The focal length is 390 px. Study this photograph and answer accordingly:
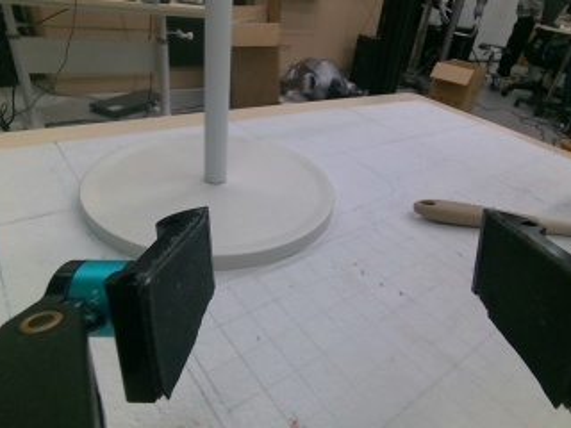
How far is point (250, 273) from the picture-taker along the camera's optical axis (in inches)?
10.46

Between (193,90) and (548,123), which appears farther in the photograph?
(548,123)

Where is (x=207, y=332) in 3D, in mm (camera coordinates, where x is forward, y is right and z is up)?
(221, -43, -67)

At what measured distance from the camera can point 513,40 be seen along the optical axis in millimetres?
3402

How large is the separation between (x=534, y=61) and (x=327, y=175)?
3994 millimetres

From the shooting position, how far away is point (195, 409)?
18.3 cm

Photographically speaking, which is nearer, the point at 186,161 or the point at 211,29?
the point at 211,29

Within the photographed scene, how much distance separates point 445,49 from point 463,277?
368.2cm

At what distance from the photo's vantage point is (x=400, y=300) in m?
0.26

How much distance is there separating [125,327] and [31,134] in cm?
42.1

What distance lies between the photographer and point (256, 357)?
0.687 feet

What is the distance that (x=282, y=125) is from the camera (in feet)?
1.67

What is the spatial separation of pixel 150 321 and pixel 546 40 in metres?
4.32

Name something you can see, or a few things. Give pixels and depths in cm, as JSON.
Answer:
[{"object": "spatula", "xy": [455, 213], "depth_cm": 33.5}]

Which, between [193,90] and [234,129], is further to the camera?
[193,90]

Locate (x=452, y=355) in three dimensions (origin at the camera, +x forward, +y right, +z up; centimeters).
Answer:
(22.2, 9.8, -8.4)

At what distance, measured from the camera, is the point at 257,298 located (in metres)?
0.25

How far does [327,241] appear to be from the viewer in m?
0.30
